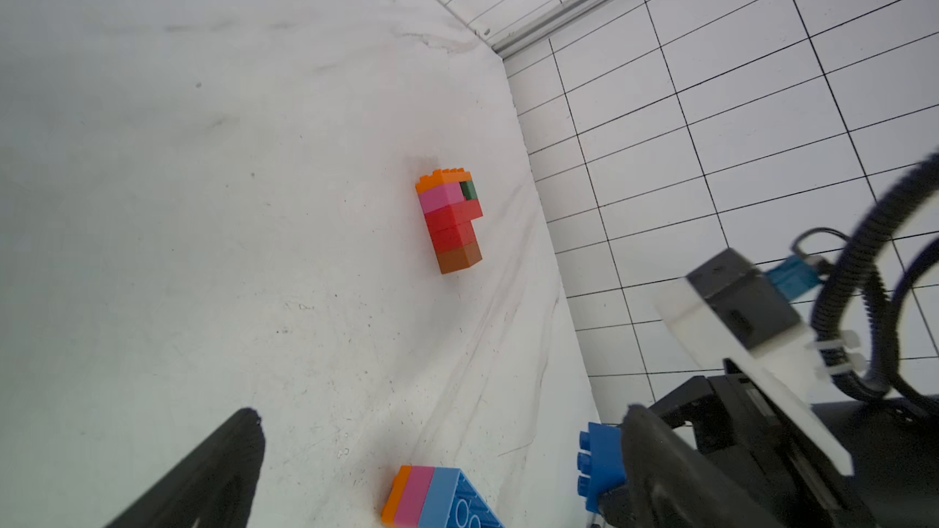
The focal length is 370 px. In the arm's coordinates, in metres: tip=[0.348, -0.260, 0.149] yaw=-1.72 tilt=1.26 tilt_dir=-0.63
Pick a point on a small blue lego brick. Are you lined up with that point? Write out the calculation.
Small blue lego brick: at (598, 463)
Going straight down, the gripper lands at: (188, 433)
Offset right in the image ≈ 0.167 m
Offset up in the image ≈ -0.012 m
Image right, in the arm's axes = (cos(yaw), sin(yaw)) = (cos(-1.72), sin(-1.72)) = (-0.149, -0.989)
Image up, in the arm's axes = (-sin(yaw), cos(yaw)) = (0.989, -0.149)
Move = offset right × image right + offset up × image up = 0.167 × (-0.149, -0.989) + (-0.012) × (0.989, -0.149) = (-0.037, -0.163) m
Target = tip + move = (0.348, -0.260) + (-0.037, -0.163) = (0.311, -0.423) m
Distance to move = √((-0.037)² + (-0.163)²) = 0.167 m
Lined up (within 0.02 m)? 0.167 ≥ 0.02, so no
